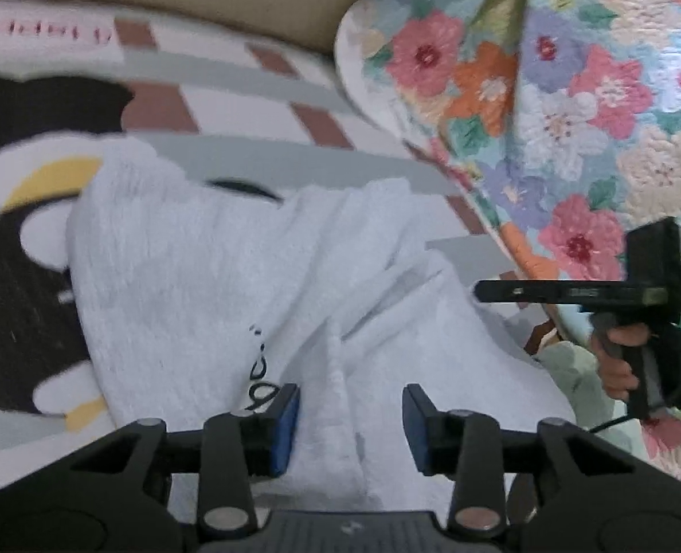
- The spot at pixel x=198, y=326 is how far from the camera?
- Looks like 0.221 metres.
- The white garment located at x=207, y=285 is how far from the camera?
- Looks like 0.234 metres.
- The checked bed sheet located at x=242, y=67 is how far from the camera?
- Looks like 0.444 metres.
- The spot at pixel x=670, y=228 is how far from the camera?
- Looks like 0.270 metres.
